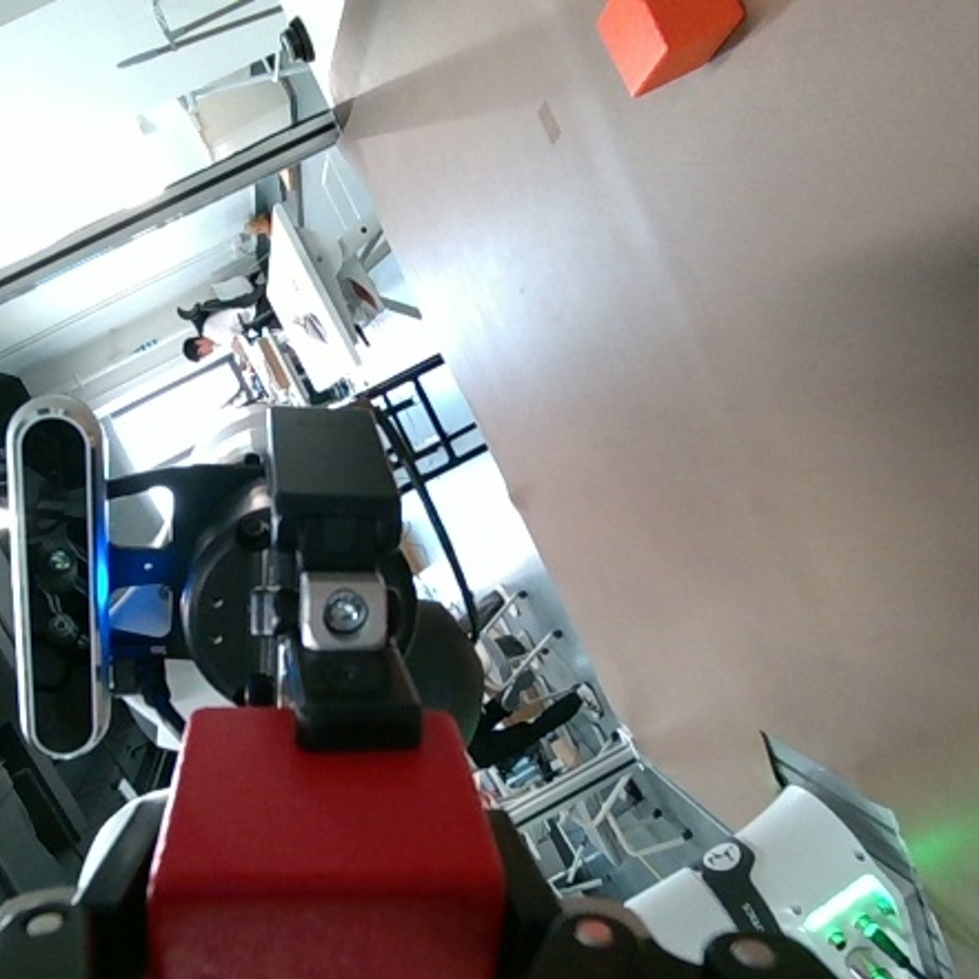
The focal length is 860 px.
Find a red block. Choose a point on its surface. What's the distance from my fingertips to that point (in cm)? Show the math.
Where the fingertips would meet: pixel (333, 849), depth ≈ 16.4 cm
Red block: pixel (327, 889), depth ≈ 11.8 cm
Ahead = object depth - fingertip depth = 11.8 - 16.4 = -4.6 cm
Right of the fingertips ≈ 0.2 cm
Down from the fingertips ≈ -1.1 cm
Distance = √(ahead² + right² + down²) = √((-4.6)² + 0.2² + (-1.1)²) = 4.7 cm
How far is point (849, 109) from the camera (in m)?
0.419
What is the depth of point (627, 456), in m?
0.894
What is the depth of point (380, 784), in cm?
13.9
